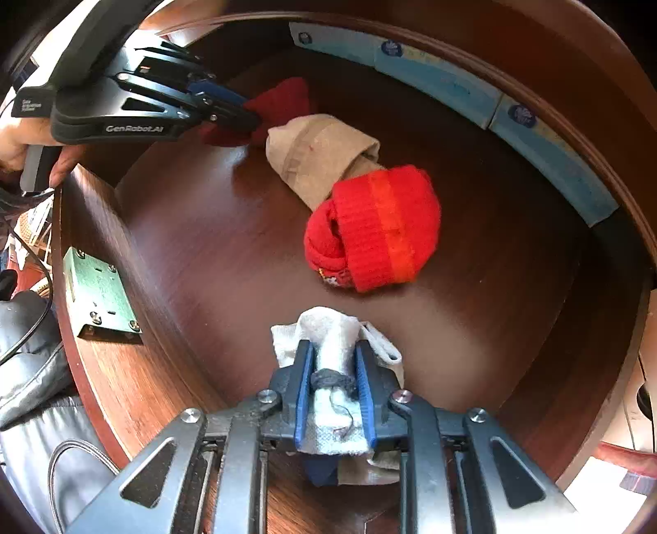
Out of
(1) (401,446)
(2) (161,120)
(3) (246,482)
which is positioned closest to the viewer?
(3) (246,482)

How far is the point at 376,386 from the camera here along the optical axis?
8.2 centimetres

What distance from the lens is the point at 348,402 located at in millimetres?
87

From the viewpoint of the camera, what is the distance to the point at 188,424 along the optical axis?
0.057m

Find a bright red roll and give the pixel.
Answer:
[378,234]

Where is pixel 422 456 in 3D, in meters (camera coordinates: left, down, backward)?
(-0.022, 0.044, -0.050)

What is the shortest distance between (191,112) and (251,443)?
159mm

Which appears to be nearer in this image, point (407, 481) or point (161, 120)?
point (407, 481)

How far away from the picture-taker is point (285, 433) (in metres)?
0.062

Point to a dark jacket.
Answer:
(16, 316)

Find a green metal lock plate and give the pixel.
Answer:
[99,296]

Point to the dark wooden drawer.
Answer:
(197,230)

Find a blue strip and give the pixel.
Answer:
(452, 86)

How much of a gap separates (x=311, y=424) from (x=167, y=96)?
16.5 cm

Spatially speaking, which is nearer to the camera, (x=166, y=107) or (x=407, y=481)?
(x=407, y=481)

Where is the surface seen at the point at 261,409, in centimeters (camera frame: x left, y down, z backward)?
(2.2, 3.9, -6.9)

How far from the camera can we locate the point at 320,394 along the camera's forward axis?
8.7cm

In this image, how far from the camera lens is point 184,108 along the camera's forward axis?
0.096 m

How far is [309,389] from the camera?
0.089m

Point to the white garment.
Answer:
(325, 329)

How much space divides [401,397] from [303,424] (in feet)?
0.108

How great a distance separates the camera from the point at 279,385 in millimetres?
89

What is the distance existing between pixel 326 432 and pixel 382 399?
0.024 meters
